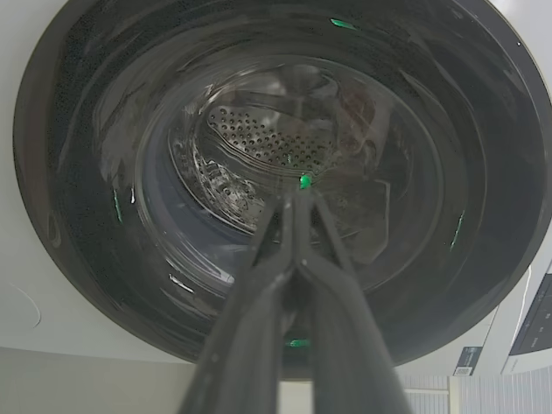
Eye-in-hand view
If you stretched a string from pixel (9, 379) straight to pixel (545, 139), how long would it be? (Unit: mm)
It's about 810 millimeters.

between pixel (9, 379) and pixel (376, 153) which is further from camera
Pixel (9, 379) is the farther one.

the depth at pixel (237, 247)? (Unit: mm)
Around 529 millimeters.

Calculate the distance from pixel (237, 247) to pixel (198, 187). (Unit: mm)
roughly 88 millimeters

